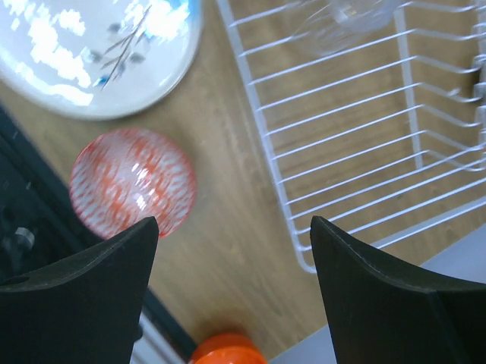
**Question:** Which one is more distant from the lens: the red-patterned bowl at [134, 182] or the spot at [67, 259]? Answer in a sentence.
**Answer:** In this photo, of the red-patterned bowl at [134, 182] and the spot at [67, 259], the more distant one is the red-patterned bowl at [134, 182].

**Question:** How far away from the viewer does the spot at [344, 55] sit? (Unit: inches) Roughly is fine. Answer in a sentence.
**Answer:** The distance from the camera to the spot at [344, 55] is 14 in.

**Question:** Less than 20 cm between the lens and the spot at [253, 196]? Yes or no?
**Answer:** no

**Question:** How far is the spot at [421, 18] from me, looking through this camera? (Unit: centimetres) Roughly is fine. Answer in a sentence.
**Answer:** Along the camera's viewing axis, the spot at [421, 18] is 36 cm out.

